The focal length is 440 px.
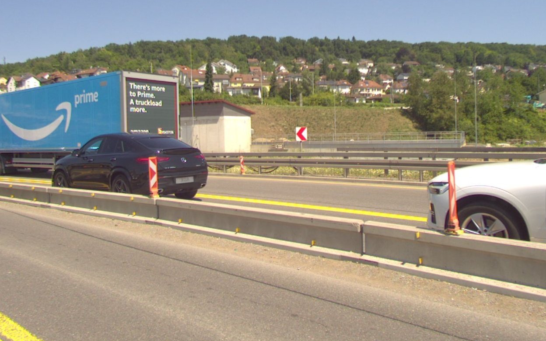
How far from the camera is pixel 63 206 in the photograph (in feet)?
31.8

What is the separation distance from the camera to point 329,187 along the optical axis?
41.8ft

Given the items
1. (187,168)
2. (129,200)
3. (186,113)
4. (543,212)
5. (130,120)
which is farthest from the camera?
(186,113)

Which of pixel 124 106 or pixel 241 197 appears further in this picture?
pixel 124 106

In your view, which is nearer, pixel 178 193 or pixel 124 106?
pixel 178 193

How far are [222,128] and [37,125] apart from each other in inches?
724

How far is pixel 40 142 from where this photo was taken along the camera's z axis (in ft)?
63.0

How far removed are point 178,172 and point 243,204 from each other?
2458 mm

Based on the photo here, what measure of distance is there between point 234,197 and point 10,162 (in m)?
16.0

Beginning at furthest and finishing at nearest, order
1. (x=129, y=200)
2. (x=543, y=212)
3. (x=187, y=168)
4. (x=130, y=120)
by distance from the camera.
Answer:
(x=130, y=120)
(x=187, y=168)
(x=129, y=200)
(x=543, y=212)

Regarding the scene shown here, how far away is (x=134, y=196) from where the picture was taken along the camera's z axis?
25.9 ft

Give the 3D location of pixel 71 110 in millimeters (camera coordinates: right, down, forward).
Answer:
(-8128, -2362, 17526)

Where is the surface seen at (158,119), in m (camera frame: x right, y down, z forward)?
(-4.19, -1.81, 15.91)

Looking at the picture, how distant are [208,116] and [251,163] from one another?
2071 centimetres

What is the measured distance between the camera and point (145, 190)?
321 inches

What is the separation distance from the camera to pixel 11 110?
20855 millimetres

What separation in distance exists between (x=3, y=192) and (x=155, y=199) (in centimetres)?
665

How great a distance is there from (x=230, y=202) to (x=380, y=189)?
4.18 m

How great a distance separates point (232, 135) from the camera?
3782 centimetres

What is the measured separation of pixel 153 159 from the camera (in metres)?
7.68

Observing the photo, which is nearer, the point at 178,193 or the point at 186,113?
the point at 178,193

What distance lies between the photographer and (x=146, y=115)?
15.6m

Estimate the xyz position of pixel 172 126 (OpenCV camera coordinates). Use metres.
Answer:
(-3.81, -1.62, 16.41)
